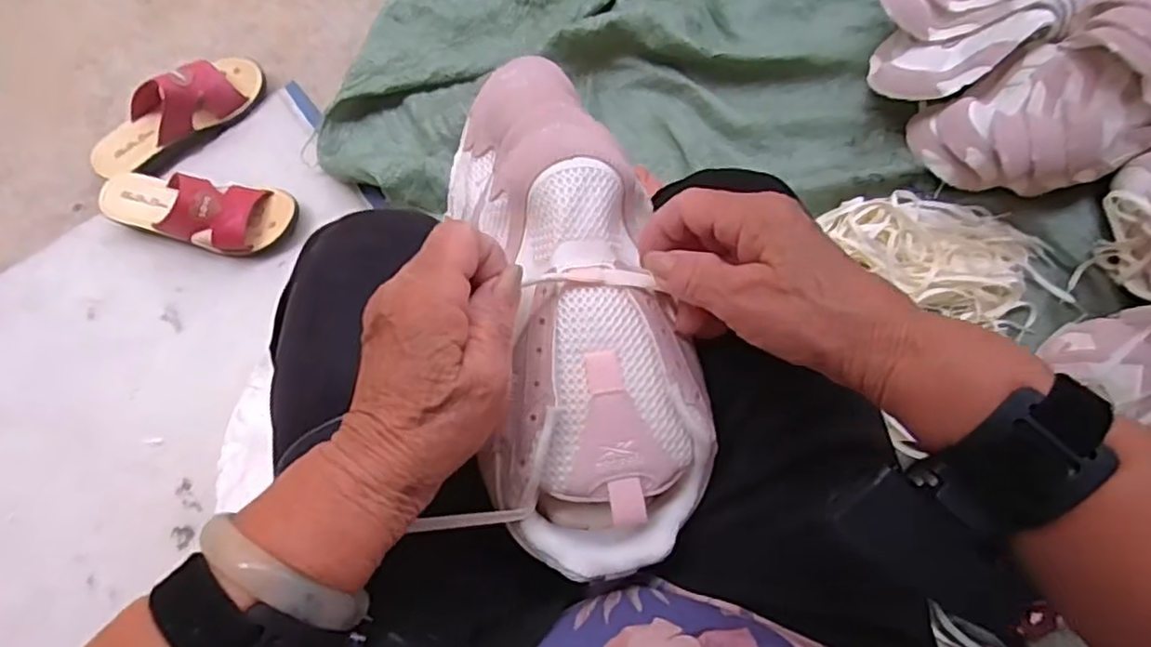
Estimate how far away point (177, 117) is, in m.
0.800
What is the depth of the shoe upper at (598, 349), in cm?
34.6
